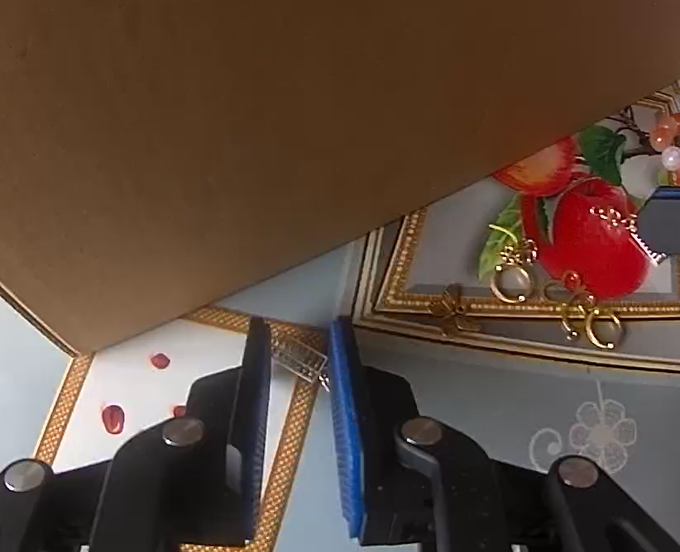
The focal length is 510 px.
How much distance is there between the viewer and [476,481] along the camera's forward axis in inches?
2.64

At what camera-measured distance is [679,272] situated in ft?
0.507

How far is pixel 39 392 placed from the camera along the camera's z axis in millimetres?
128

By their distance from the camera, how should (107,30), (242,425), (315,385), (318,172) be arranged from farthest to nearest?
(315,385) → (318,172) → (242,425) → (107,30)

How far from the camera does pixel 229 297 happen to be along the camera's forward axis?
0.478ft

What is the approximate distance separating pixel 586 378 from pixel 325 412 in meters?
0.078

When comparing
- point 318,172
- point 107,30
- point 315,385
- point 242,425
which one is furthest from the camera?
point 315,385

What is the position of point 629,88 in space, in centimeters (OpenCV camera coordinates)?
(11.4, -6.8, 16.5)

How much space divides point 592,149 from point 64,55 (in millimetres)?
183

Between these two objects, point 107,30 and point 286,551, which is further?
point 286,551

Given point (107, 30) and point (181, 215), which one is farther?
point (181, 215)

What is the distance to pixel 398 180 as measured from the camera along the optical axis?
134 mm

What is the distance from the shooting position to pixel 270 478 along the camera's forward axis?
123 millimetres

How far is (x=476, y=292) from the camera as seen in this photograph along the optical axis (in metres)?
0.150

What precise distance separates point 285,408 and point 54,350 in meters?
0.071

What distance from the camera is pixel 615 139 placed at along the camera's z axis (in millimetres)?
181

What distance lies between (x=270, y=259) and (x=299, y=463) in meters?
0.055

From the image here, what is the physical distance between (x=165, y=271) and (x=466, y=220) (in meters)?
0.095

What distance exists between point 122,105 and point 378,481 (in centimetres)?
6.9

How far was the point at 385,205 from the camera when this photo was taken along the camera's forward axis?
5.66 inches

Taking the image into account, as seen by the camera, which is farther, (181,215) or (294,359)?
(294,359)

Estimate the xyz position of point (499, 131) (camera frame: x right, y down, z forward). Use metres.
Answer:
(0.047, -0.041, 0.140)

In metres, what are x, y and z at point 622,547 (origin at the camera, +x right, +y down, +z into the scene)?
(0.040, 0.039, 0.056)
